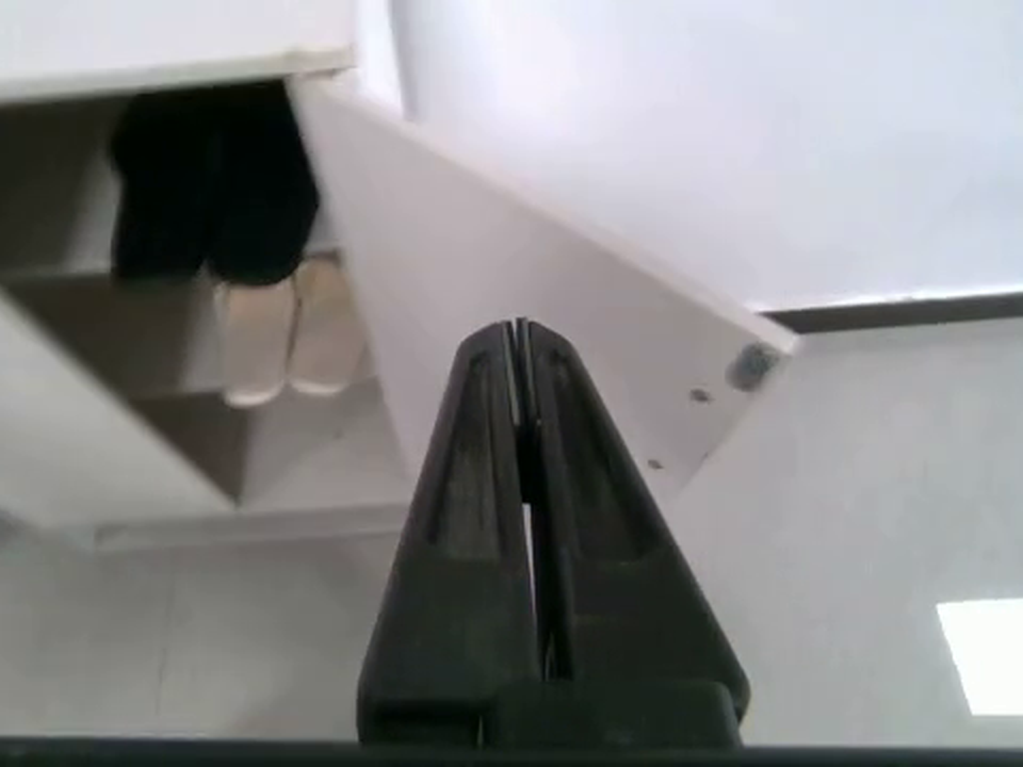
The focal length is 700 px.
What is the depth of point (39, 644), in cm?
113.5
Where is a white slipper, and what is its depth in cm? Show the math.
Pixel: (252, 309)
Edges: (223, 347), (289, 341)
Size in pixels = sqrt((289 - 223)^2 + (347 - 341)^2) = 66 px
Physical size: about 8.4 cm
Distance = focal length * physical size / size in pixels = 700 * 8.4 / 66 = 89.1 cm
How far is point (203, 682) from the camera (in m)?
1.081
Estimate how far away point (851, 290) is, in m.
1.103
